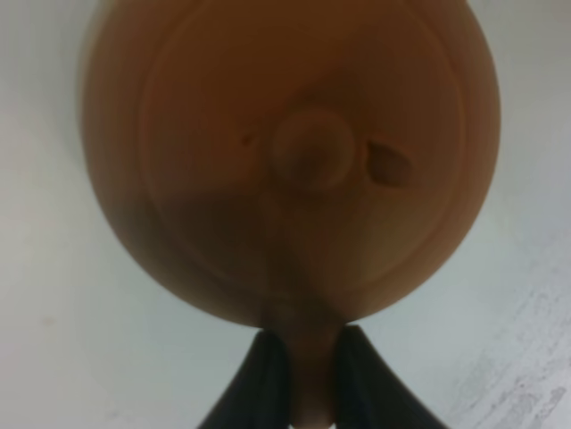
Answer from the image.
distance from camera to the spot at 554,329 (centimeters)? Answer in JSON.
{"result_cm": 21.0}
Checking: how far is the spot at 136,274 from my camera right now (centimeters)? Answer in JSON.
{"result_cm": 18.2}
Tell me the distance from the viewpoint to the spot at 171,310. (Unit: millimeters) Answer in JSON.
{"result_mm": 188}
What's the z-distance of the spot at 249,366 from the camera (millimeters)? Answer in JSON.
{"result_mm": 98}
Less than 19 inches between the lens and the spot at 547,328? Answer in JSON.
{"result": true}
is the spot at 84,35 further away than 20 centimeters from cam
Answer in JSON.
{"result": false}
